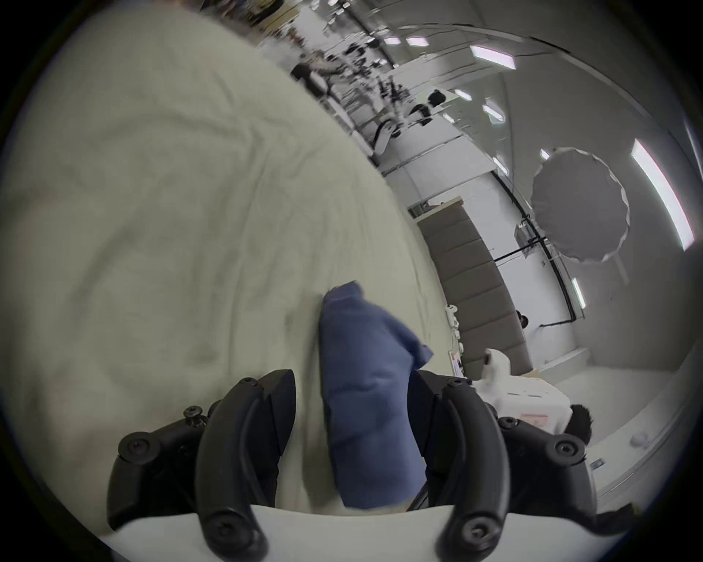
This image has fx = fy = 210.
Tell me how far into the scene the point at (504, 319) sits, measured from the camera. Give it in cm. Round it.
Looks like 87 centimeters.
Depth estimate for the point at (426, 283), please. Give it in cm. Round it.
About 71 centimeters.
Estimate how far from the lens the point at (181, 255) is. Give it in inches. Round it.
Depth: 3 inches.
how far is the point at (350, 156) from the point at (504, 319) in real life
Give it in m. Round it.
Around 1.02 meters, point to point.
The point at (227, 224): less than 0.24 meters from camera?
Yes.
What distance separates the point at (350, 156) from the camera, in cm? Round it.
The point at (350, 156) sits about 54 centimeters away.
